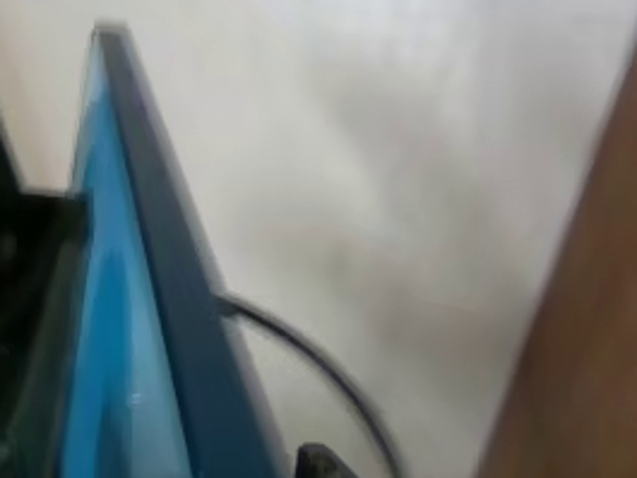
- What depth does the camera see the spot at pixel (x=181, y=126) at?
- 0.474 m
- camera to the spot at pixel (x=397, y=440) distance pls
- 0.859 m
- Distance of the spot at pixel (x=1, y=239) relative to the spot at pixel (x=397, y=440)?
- 0.680 m
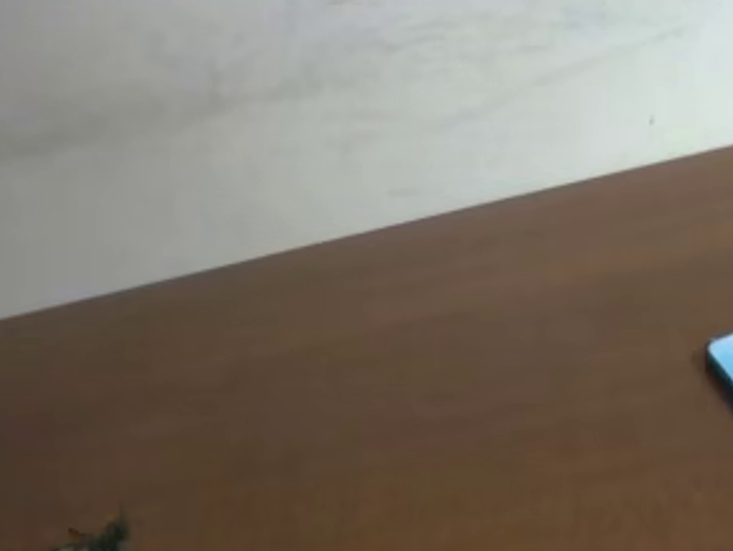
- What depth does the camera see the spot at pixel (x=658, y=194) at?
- 0.555 m
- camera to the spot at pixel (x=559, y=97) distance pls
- 0.586 m
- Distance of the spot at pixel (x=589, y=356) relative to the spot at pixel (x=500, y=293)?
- 0.097 m
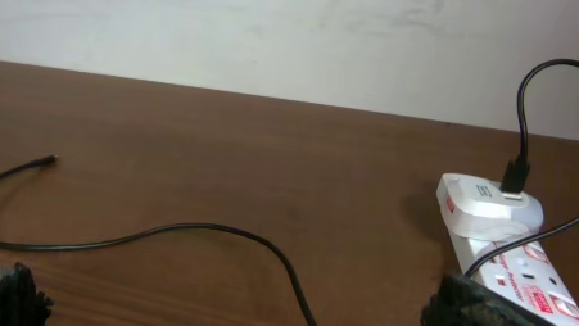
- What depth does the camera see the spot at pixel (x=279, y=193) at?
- 0.425 m
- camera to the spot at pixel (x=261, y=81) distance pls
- 0.620 m
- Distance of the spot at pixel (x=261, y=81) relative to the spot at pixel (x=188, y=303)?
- 0.393 m
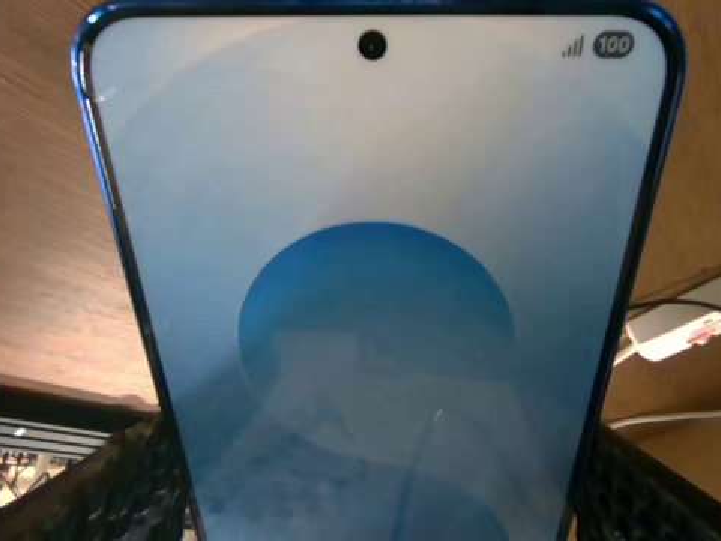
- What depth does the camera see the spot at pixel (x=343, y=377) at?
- 0.080 m
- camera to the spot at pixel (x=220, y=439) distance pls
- 0.087 m
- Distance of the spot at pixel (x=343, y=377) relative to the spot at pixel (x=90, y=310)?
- 0.281 m
